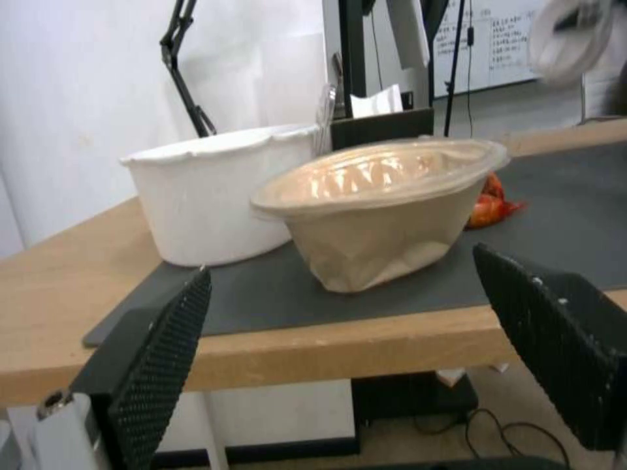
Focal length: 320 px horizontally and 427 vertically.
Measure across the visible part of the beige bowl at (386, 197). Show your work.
True span ≈ 11.6 cm
Edges: (367, 144), (414, 271)
Span in the image = √((414 − 367)² + (271 − 144)²) = 135 px
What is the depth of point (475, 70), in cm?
233.6
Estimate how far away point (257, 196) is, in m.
0.238
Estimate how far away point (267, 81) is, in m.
0.742
